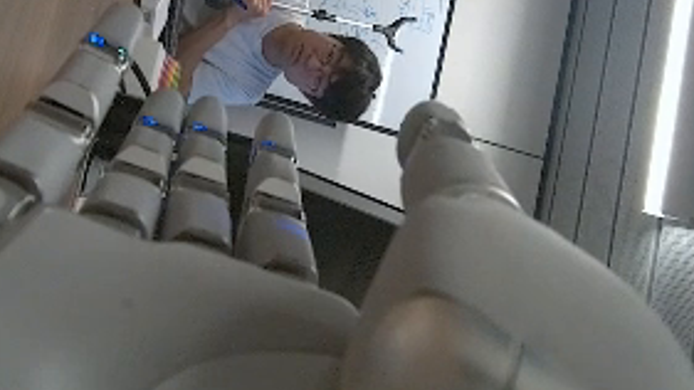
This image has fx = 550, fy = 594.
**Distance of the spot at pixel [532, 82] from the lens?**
Close to 2.51 m.

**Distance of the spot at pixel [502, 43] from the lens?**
Close to 2.47 m.

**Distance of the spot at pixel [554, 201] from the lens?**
Close to 2.42 m.

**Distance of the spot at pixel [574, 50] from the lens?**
Close to 2.45 m.

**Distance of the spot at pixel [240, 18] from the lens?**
Close to 1.34 m.

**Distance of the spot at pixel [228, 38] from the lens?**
Close to 1.40 m.

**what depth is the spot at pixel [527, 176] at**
2.51 m from the camera.

